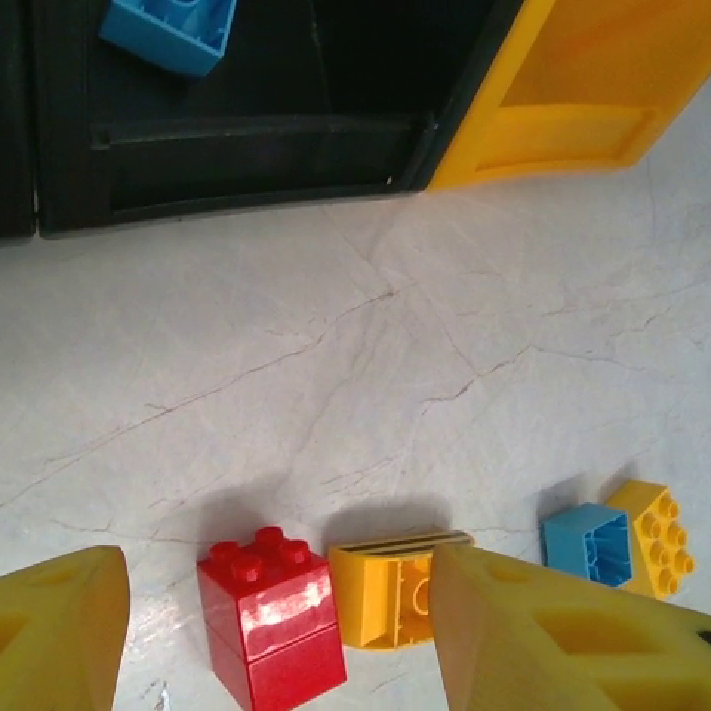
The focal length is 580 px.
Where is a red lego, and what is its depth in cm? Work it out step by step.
Location: (273, 633)
Endpoints: (208, 629), (335, 609)
Apparent size = √((335 - 208)² + (629 - 609)²) = 129 px
Actual size ≈ 4.0 cm
Distance = focal length × actual size / apparent size = 580 × 4.0 / 129 = 18.0 cm
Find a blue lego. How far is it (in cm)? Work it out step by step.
Location: (181, 36)
Endpoints: (104, 38), (227, 38)
Apparent size = 227 - 104 = 123 px
Actual size ≈ 3.4 cm
Distance = focal length × actual size / apparent size = 580 × 3.4 / 123 = 16.0 cm
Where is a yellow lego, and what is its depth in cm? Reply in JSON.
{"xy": [378, 576], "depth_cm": 19.6}
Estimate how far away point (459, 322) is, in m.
0.239
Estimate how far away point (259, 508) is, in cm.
19.6
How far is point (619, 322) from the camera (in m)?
0.292
